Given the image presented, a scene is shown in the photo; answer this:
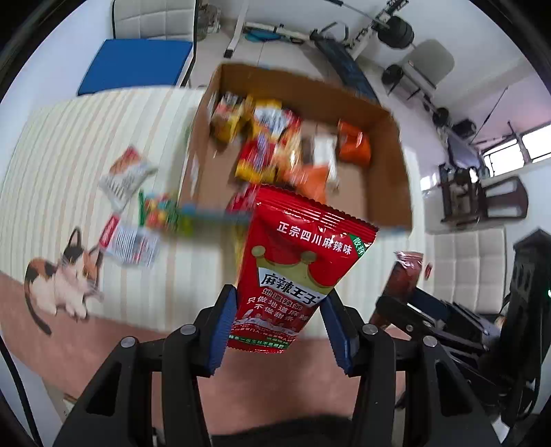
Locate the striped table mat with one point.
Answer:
[68,172]

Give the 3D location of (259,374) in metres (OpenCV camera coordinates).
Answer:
(-0.029, 0.248, 0.307)

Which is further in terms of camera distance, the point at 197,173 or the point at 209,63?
the point at 209,63

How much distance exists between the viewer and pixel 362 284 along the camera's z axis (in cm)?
38.5

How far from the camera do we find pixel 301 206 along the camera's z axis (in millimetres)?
78

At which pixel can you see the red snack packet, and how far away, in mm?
(296,271), 88 mm

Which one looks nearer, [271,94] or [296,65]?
[271,94]

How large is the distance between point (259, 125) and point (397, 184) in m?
0.26

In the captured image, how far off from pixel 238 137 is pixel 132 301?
327 millimetres

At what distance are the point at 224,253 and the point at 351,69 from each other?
1.65m

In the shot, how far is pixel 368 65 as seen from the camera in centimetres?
150.7

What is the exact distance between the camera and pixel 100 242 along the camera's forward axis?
267 millimetres

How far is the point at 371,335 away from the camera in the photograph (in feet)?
0.22

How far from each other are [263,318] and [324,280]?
0.139ft

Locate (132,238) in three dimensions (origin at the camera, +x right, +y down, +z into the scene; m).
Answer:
(-0.224, 0.009, 0.275)

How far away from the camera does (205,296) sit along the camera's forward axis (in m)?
0.30

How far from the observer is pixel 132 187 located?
11.12 inches

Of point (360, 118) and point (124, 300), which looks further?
point (360, 118)

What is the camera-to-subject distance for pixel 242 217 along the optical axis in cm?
25.0
